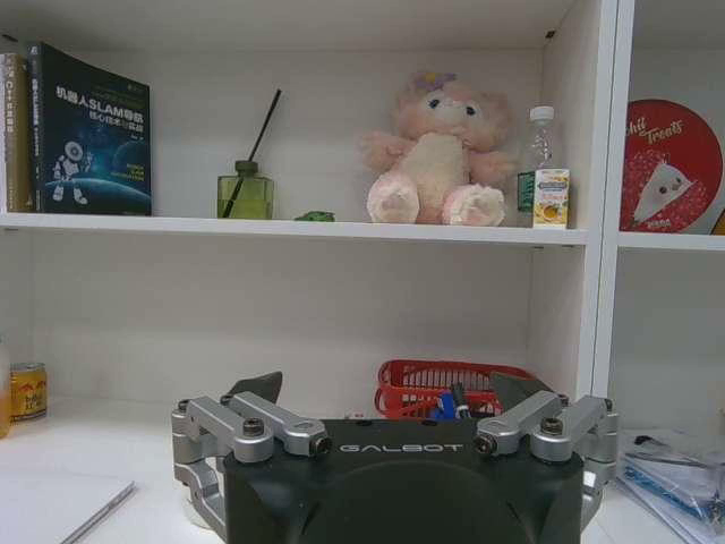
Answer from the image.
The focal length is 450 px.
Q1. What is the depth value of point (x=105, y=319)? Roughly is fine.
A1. Estimated at 87 centimeters.

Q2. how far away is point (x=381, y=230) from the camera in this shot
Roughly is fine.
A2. About 57 centimeters.

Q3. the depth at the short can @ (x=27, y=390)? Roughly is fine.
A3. The depth is 74 centimeters.

